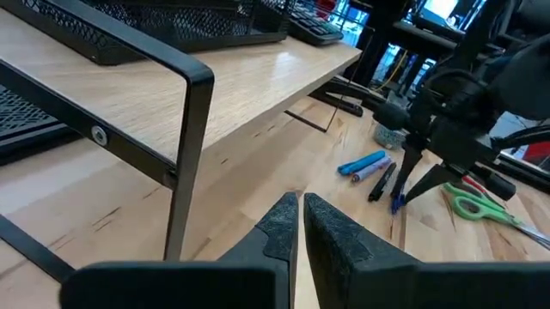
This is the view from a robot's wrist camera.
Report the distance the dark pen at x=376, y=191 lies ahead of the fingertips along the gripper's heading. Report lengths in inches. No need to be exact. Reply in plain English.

Depth-wise, along the approach, the dark pen at x=376, y=191 lies in front of the fingers by 10 in.

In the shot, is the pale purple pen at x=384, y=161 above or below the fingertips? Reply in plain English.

The pale purple pen at x=384, y=161 appears above the fingertips in the shot.

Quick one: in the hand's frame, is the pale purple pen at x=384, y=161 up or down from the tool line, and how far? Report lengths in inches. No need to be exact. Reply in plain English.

The up/down offset of the pale purple pen at x=384, y=161 from the tool axis, in gripper coordinates, is 4 in down.

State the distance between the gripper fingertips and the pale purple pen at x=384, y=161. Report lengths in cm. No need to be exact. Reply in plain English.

The straight-line distance between the gripper tips and the pale purple pen at x=384, y=161 is 38 cm.

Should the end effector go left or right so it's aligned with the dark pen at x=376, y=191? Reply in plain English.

The dark pen at x=376, y=191 is positioned to the gripper's right.

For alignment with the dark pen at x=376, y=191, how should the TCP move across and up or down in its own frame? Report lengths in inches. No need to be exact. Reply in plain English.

Aligning the claw with the dark pen at x=376, y=191 in the gripper frame takes 5 in right and 5 in down.

